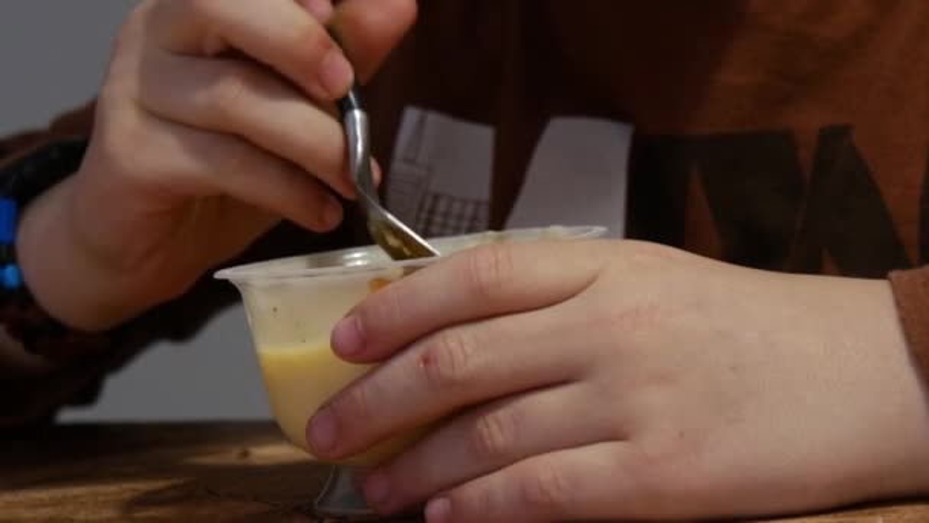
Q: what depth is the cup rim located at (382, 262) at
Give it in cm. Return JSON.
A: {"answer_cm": 38.6}
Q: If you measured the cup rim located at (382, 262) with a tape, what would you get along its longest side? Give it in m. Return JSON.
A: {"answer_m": 0.085}
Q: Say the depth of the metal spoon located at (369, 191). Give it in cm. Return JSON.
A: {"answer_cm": 38.7}
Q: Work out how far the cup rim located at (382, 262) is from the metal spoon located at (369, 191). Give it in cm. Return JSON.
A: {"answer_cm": 1.6}
